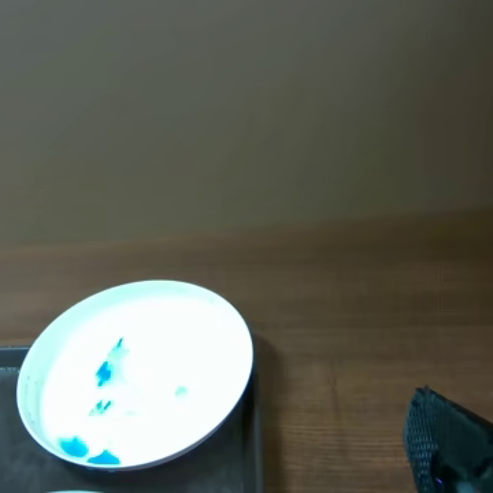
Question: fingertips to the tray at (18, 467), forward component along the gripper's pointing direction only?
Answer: Close to 139mm.

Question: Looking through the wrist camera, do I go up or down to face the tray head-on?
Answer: The gripper should go down.

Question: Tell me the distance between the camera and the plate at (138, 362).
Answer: Approximately 364mm.

